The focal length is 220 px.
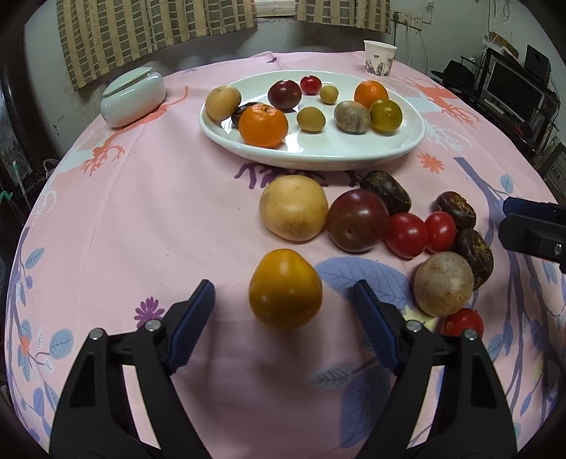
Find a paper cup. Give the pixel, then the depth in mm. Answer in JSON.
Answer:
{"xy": [379, 57], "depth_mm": 311}

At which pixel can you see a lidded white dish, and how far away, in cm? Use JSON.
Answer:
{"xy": [133, 98], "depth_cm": 25.9}

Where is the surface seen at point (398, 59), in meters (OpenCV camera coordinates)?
(0.645, -0.919, 0.813)

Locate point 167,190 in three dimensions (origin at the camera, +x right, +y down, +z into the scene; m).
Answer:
(-0.106, -0.031, 0.178)

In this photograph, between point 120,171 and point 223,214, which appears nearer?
point 223,214

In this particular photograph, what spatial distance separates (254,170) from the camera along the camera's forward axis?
0.184 metres

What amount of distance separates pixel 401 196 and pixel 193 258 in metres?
0.152

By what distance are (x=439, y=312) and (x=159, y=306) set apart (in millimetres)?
173

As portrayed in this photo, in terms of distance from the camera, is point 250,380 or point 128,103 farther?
point 128,103

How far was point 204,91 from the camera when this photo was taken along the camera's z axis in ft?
1.025

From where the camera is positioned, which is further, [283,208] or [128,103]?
[128,103]

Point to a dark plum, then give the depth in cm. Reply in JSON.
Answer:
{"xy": [358, 220], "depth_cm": 11.9}

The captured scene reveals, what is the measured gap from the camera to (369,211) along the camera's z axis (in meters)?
0.118

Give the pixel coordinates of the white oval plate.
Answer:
(400,147)

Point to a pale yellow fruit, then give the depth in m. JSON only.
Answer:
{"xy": [293, 207], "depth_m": 0.128}

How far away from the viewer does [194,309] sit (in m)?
0.087

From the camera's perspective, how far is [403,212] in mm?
139

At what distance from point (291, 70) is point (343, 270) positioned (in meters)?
0.317

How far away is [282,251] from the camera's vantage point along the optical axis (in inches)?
4.33

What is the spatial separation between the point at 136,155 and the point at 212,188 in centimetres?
14.0

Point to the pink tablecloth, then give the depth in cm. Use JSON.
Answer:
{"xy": [142, 219], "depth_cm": 16.0}

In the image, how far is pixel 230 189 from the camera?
17.5 cm

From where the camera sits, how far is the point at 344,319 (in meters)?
0.114
